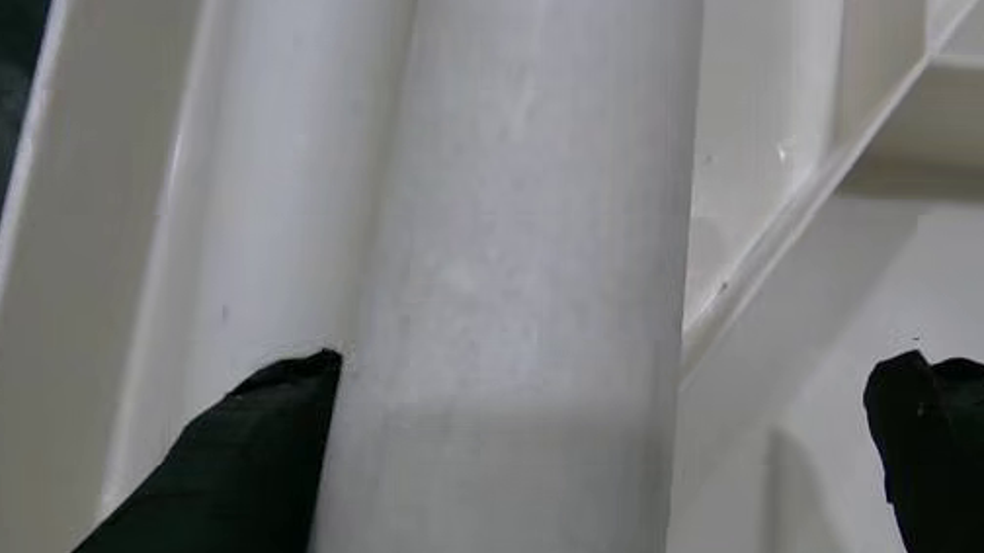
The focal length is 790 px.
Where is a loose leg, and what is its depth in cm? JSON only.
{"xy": [522, 348], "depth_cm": 7.5}
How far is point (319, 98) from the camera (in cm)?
12.3
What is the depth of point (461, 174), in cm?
8.0
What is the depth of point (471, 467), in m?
0.071
